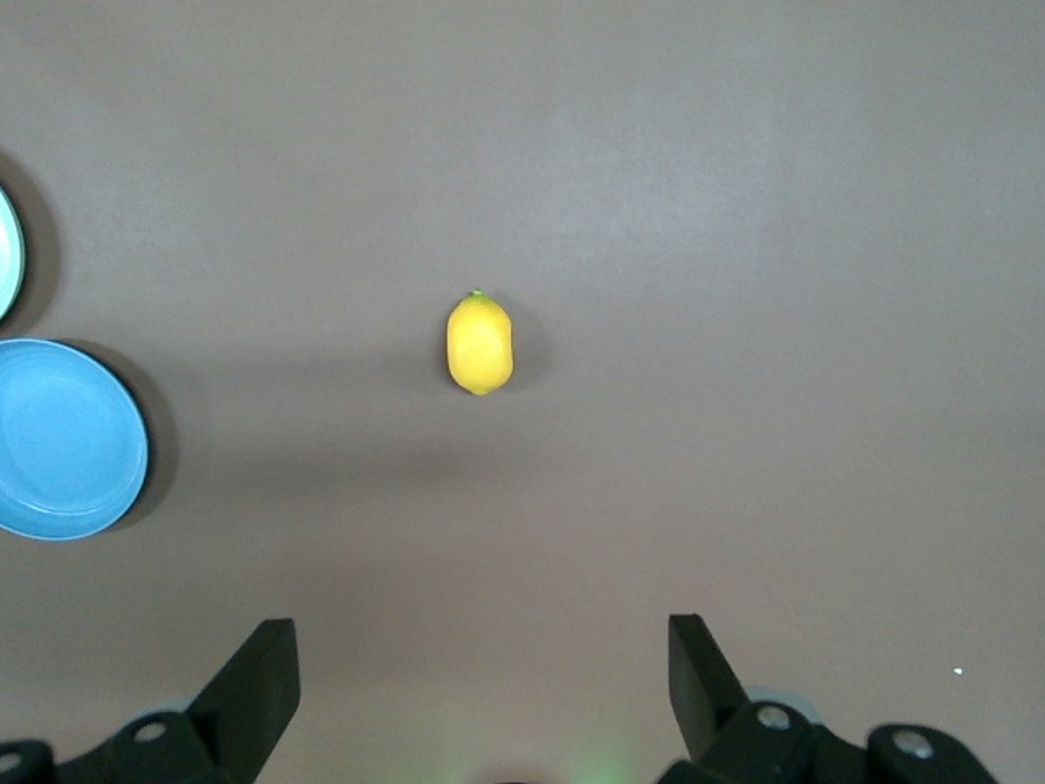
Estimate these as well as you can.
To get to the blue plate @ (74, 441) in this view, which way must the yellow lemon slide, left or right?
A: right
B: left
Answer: B
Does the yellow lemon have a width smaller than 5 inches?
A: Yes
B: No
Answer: A
